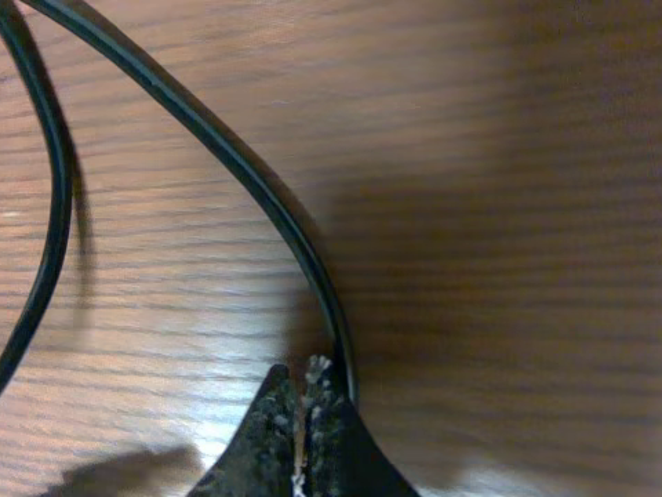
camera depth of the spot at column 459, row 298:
9.2 centimetres
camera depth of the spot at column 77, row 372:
10.9 centimetres
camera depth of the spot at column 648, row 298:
8.6 centimetres
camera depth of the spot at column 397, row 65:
9.2 centimetres
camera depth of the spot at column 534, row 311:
9.0 centimetres
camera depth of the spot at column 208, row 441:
10.3 centimetres
